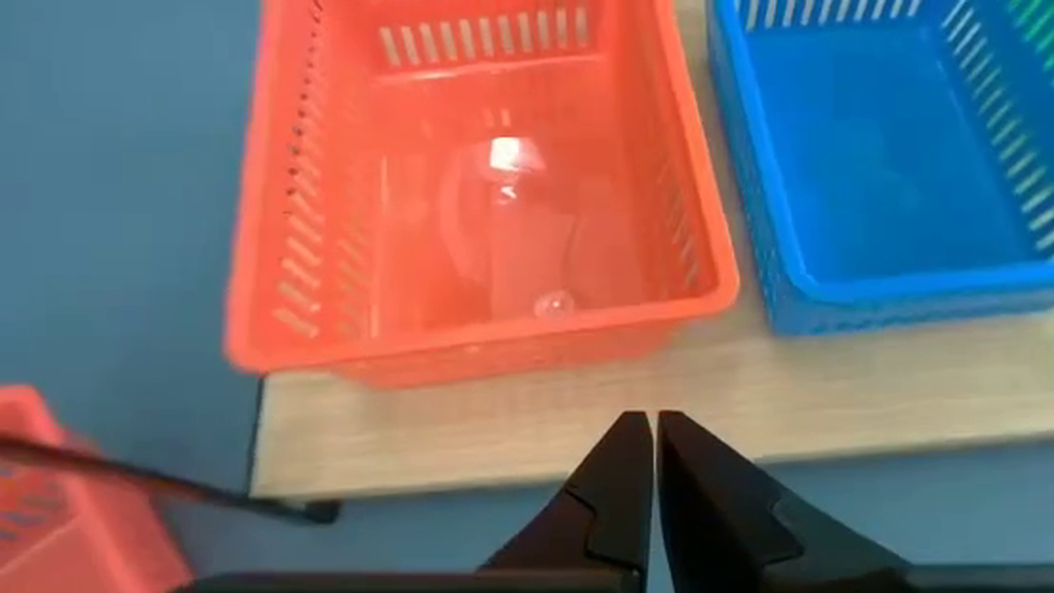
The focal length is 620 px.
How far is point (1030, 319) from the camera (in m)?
0.194
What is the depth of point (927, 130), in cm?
22.3
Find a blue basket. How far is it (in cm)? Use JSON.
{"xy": [976, 174], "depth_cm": 21.5}
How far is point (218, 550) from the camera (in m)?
0.209
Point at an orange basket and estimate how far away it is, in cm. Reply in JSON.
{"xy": [485, 229], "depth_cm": 21.2}
